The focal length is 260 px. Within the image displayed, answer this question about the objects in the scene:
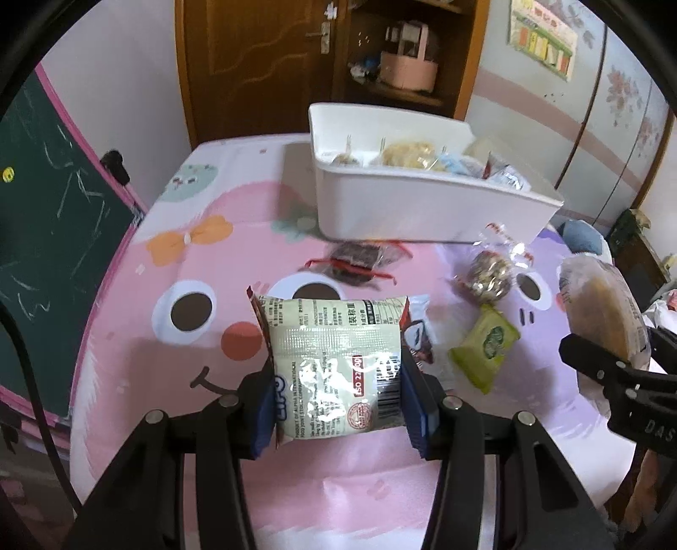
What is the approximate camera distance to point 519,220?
0.807ft

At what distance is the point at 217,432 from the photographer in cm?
6.0

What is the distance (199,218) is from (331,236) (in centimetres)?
17.0

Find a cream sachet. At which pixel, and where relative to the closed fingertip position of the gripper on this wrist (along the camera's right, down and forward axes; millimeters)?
[334, 359], offset (0, -6, -31)

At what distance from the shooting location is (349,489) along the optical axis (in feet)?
0.43

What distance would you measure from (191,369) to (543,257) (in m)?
0.44

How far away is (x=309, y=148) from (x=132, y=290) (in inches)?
14.09

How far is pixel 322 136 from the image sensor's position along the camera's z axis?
37.1cm

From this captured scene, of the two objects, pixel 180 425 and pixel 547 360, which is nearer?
pixel 180 425

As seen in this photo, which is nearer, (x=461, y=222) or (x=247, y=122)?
(x=461, y=222)

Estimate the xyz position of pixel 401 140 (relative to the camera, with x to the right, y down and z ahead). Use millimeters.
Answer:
(111, -251, 385)

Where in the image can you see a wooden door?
(254, 64)

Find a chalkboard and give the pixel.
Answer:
[50,190]

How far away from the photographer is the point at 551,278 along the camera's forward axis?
26.0cm

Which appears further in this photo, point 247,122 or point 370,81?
point 247,122

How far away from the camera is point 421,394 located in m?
0.08

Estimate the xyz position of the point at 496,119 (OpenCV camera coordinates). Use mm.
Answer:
(625, -658, 717)

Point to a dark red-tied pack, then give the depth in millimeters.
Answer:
(356,262), 213 millimeters

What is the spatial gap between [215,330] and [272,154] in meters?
0.32

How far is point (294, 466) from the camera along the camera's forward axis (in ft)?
0.46

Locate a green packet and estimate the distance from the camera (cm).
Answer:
(487, 351), 17.7 cm

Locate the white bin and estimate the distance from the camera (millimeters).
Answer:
(423, 211), 232 millimeters

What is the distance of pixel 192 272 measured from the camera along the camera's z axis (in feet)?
0.75
